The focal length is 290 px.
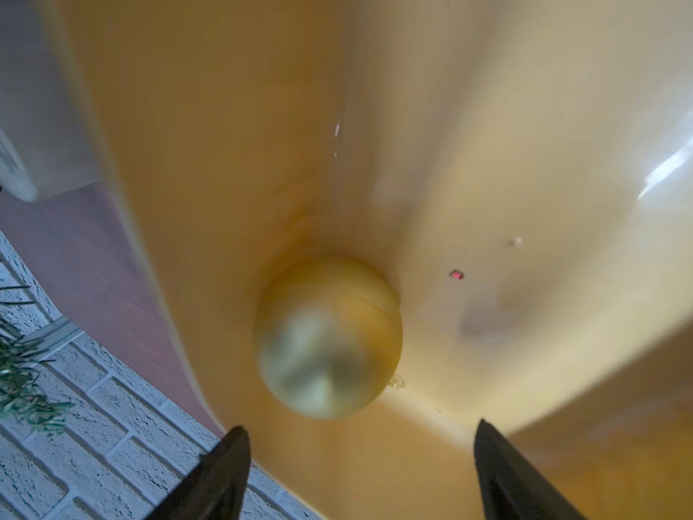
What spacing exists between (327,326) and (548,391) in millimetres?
92

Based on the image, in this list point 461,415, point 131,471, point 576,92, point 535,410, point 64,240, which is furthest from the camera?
point 131,471

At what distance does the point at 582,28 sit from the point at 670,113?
25 millimetres

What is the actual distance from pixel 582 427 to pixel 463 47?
13.7 centimetres

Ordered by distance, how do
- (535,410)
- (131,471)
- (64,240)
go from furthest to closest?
(131,471), (64,240), (535,410)

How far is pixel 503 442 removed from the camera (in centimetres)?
7.7

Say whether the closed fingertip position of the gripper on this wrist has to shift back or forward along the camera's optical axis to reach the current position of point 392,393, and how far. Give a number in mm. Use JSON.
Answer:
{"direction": "forward", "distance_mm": 69}

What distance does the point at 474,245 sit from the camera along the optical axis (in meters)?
0.098

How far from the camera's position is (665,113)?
59 mm

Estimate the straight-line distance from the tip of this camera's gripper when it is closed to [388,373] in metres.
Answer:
0.024

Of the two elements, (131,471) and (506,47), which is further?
(131,471)

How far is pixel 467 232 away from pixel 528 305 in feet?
0.108

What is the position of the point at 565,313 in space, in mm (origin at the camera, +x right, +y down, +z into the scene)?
(73, 17, 92)

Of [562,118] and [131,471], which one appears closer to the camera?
[562,118]

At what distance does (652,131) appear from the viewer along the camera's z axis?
2.40 inches

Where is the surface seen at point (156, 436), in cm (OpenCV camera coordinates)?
(-34.5, 30.0, 54.5)

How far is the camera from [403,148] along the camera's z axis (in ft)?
0.302

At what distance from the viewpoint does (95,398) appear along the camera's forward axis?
0.562 meters

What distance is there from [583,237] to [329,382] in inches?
3.54

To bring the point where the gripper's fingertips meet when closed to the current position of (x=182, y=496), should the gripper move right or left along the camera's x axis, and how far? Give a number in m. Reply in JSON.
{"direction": "left", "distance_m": 0.043}

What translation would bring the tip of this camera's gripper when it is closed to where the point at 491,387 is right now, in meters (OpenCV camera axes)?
(0.059, 0.001, 0.033)

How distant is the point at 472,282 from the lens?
105 millimetres

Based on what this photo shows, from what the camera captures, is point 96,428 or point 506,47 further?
point 96,428

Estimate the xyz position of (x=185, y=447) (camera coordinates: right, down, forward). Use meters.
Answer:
(-0.292, 0.321, 0.542)

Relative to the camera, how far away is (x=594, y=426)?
10.7 centimetres

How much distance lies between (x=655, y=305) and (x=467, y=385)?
7.8 centimetres

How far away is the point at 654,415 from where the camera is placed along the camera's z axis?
9.1 centimetres
